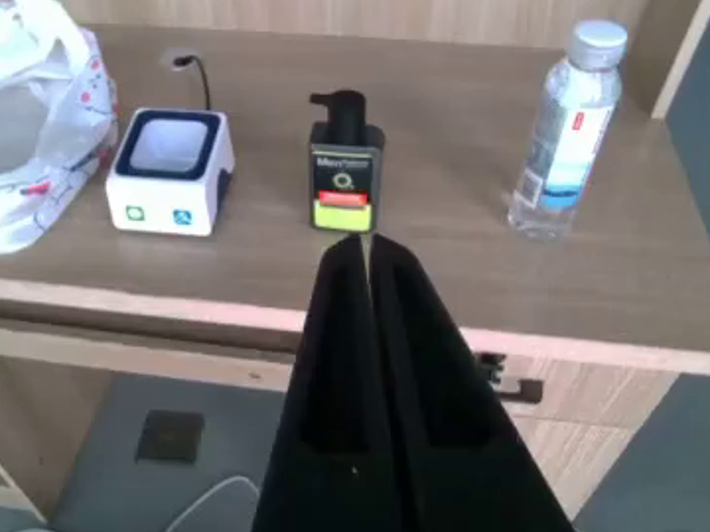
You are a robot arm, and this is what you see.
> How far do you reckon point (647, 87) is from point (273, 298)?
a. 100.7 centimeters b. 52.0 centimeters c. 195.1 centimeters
b
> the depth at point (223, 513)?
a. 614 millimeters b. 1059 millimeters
b
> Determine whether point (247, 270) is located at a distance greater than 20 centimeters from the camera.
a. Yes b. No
a
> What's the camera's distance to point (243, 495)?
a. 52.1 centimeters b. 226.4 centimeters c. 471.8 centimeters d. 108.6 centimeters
d
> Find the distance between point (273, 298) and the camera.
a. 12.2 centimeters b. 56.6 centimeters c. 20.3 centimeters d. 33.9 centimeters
b
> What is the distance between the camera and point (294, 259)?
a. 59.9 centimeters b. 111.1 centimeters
a
